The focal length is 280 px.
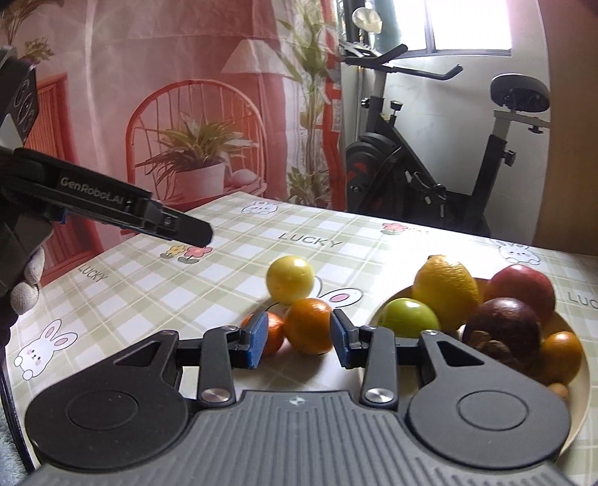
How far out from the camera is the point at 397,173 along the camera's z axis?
3.543 ft

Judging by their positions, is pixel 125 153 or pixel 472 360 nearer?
pixel 472 360

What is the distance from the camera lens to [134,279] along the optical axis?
12.79 inches

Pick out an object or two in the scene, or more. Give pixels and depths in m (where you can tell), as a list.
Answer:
- cream bowl (583, 378)
- small orange (563, 353)
- lemon (447, 290): 0.184 m
- yellow round fruit (290, 279): 0.247 m

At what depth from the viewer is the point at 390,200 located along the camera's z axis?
1.159m

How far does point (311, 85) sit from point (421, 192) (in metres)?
0.549

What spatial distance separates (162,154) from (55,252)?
36.9 cm

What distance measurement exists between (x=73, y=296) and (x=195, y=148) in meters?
0.502

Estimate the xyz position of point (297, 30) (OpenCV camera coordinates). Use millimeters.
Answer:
(4, -754, 765)

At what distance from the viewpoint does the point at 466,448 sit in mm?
34

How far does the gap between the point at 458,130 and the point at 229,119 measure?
991 mm

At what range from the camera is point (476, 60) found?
0.791 m

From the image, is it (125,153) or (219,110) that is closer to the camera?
(125,153)

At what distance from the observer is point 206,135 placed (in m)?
0.678

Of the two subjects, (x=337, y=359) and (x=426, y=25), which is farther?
(x=426, y=25)

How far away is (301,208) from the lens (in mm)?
518

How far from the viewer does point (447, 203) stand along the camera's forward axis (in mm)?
909

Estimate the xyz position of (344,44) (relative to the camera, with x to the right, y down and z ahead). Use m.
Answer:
(0.210, -0.878, 0.974)
